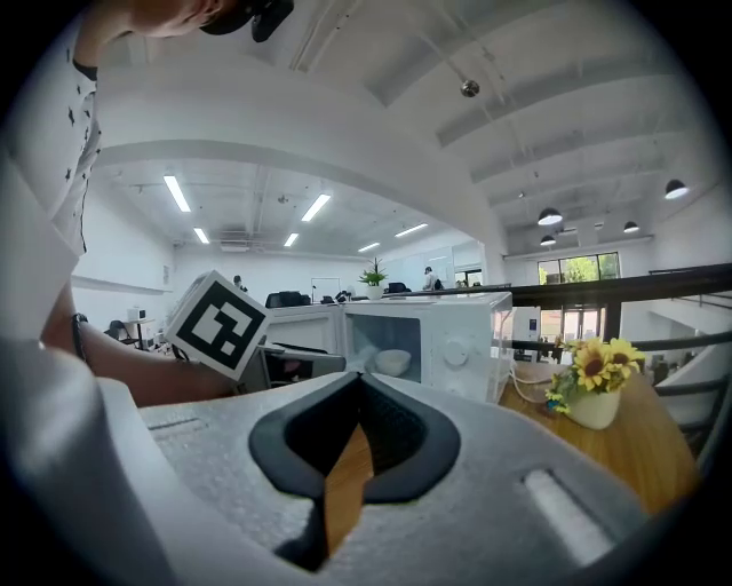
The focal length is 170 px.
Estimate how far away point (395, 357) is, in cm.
46.7
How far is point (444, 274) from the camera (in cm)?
500.5
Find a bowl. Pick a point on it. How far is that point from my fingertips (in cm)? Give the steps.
Where the fingertips would meet: at (352, 370), depth ~ 10.7 cm
Bowl: at (392, 361), depth ~ 45.4 cm
Ahead = object depth - fingertip depth = 45.4 - 10.7 = 34.7 cm
Right of the fingertips ~ 9.0 cm
Down from the fingertips ~ 14.7 cm
Straight-line distance = sqrt(ahead**2 + right**2 + down**2) = sqrt(34.7**2 + 9.0**2 + 14.7**2) = 38.7 cm
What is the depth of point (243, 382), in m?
0.12
